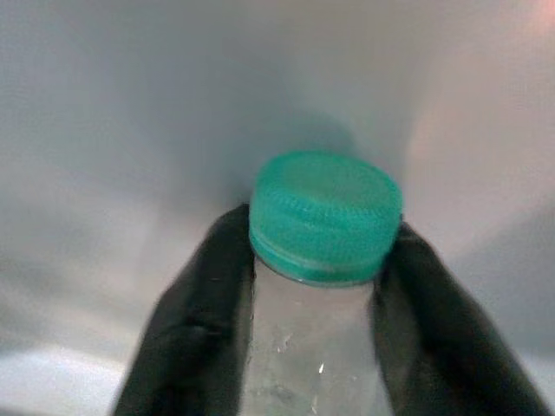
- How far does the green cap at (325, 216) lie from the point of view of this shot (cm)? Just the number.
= 6.9
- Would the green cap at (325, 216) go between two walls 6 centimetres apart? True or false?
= True
